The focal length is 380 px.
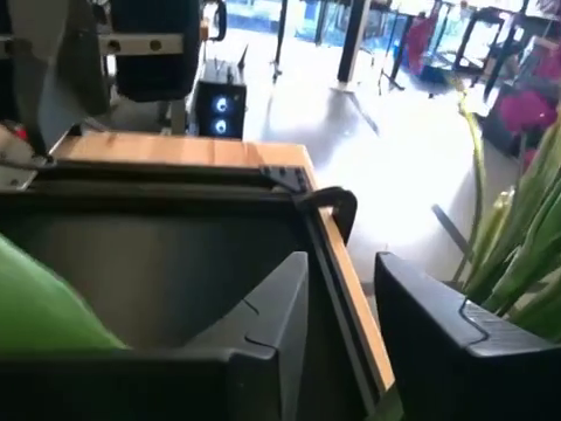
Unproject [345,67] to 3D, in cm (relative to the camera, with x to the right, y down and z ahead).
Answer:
(63.4, -138.7, 361.5)

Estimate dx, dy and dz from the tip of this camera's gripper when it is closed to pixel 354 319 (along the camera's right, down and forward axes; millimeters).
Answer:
(42, 73, 202)

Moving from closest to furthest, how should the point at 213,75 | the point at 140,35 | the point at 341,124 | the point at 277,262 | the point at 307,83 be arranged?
1. the point at 140,35
2. the point at 277,262
3. the point at 213,75
4. the point at 341,124
5. the point at 307,83

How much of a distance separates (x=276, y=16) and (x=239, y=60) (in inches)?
77.95

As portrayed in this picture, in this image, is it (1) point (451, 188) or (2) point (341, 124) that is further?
(2) point (341, 124)

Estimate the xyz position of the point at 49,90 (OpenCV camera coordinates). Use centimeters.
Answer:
(-8.6, -4.5, 14.9)

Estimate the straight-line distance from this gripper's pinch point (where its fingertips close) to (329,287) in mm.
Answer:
237

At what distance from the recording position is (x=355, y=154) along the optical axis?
8.312 ft

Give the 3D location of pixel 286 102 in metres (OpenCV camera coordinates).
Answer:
(0.061, -0.906, 3.178)

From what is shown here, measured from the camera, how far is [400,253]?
1.736 metres

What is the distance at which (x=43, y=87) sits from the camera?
14.2cm

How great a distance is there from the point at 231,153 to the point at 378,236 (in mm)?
1399

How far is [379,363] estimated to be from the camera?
0.915ft

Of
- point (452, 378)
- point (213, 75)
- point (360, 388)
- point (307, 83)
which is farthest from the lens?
point (307, 83)

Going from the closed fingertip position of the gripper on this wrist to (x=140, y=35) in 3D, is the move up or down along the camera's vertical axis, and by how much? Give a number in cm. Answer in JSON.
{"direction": "up", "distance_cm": 10.7}

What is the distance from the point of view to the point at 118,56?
210mm

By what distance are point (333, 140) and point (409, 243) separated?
1.108 meters

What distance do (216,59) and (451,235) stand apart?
1.625 metres

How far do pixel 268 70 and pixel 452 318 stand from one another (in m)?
3.938

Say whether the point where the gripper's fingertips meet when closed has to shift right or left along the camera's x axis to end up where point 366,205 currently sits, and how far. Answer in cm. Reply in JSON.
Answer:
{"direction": "right", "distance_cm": 45.3}

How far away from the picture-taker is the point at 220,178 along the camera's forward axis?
1.543ft

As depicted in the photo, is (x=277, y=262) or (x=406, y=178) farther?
(x=406, y=178)

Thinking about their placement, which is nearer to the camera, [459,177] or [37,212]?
[37,212]

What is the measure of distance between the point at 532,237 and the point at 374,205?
2007 millimetres

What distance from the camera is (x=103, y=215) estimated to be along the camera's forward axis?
41.2 cm

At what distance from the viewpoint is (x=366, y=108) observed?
332.3cm

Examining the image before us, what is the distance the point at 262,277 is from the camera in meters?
0.363
